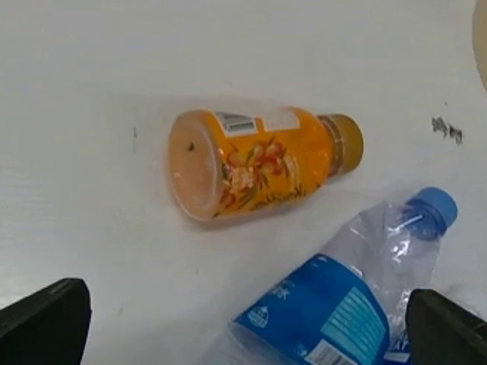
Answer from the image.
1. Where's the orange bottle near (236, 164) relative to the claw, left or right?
Left
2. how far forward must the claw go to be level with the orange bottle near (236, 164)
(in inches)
5.3 in
